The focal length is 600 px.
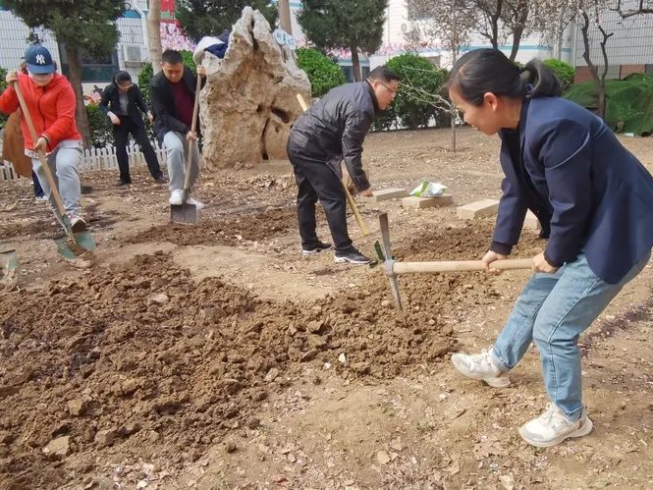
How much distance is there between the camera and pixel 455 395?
2.61 m

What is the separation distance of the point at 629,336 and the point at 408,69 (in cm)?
1117

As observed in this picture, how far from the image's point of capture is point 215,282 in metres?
4.12

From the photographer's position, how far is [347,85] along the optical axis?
4.34 metres

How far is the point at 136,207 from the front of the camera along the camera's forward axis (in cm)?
704

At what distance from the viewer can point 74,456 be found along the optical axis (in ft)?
8.00

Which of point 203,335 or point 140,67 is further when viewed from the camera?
point 140,67

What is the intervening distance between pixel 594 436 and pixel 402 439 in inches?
29.4

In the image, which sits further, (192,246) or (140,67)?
(140,67)

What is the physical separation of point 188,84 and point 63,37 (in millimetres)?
5452

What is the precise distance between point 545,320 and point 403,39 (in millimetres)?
24299

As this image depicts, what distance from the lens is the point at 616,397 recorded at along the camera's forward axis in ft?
8.19

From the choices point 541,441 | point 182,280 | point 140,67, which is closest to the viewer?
point 541,441

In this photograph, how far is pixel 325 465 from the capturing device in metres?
2.26

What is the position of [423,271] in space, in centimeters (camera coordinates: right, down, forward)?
(45, 12, 274)

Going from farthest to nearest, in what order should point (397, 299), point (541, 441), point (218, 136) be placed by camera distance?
point (218, 136), point (397, 299), point (541, 441)

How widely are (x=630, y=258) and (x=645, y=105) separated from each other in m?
11.5

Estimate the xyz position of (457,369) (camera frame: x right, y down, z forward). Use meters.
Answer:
(0.60, 0.57, 2.72)

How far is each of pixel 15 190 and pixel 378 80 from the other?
607cm

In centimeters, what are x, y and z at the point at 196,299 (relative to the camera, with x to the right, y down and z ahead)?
(-80, 34, 386)

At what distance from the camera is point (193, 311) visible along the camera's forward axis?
3688 mm

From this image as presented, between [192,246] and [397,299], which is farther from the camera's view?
[192,246]

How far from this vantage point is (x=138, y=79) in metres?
10.7
